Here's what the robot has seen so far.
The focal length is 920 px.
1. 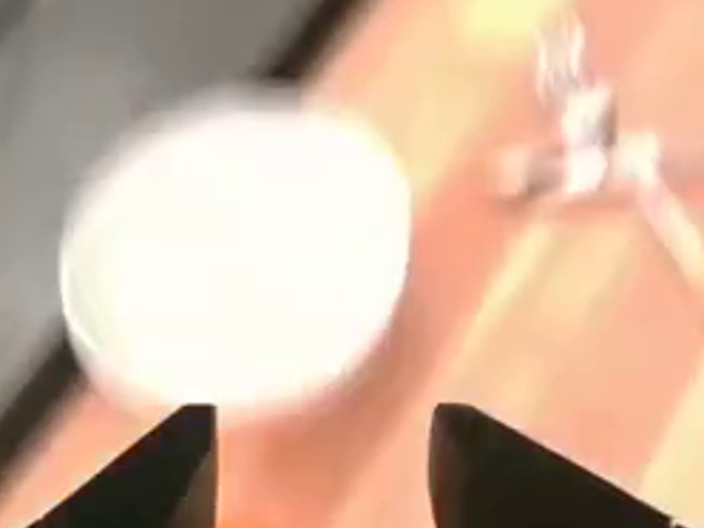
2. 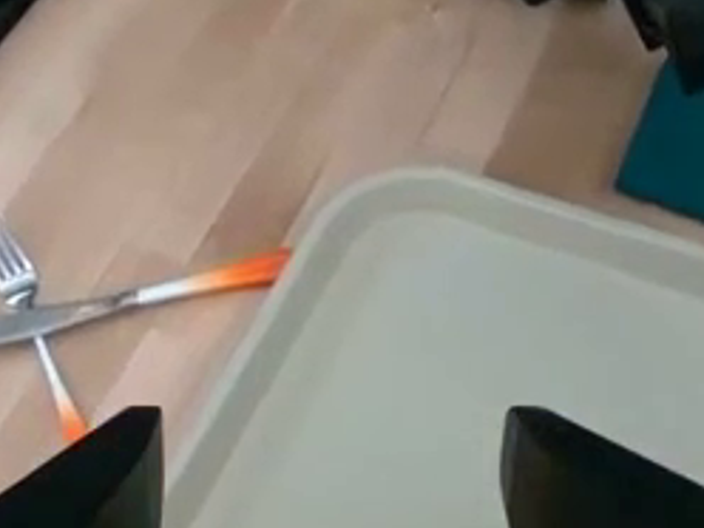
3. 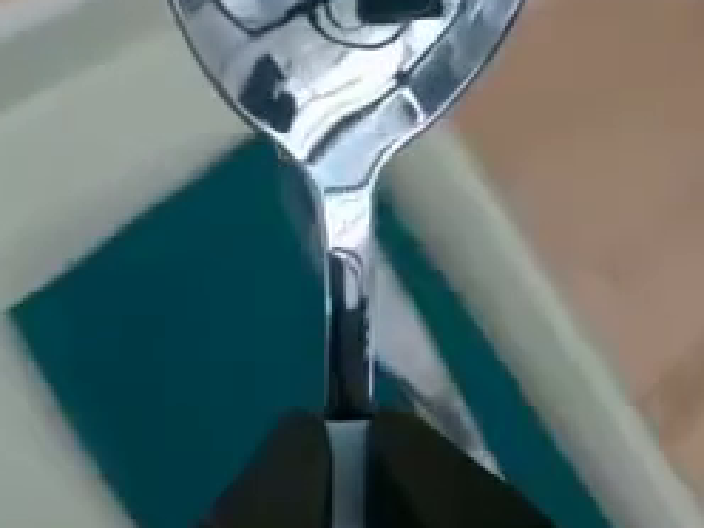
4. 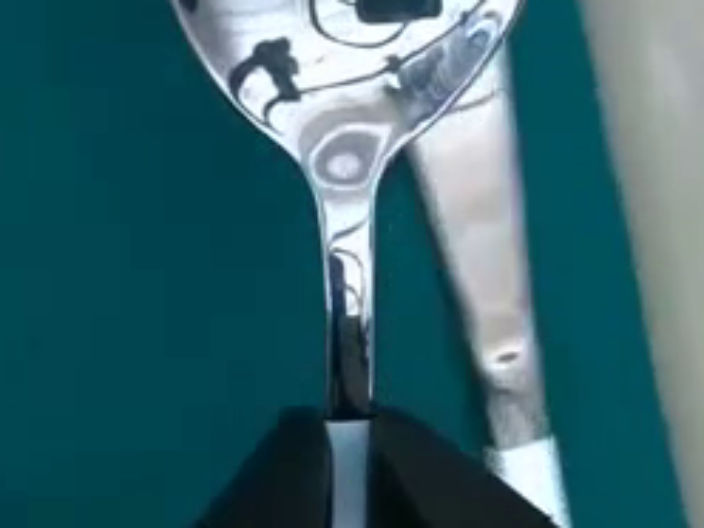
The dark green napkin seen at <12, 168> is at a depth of twelve centimetres.
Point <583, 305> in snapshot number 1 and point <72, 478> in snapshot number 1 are twenty-five centimetres apart.
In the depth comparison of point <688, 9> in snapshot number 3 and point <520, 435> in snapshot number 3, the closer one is point <520, 435> in snapshot number 3.
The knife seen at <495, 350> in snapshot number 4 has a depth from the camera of fifteen centimetres.
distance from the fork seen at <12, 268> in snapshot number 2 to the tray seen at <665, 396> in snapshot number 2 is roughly thirty-nine centimetres
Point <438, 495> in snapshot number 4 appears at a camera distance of eight centimetres.
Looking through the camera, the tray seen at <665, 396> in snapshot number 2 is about fifty centimetres away.
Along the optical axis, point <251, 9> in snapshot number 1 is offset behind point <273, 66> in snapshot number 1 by one hundred thirty-three centimetres.
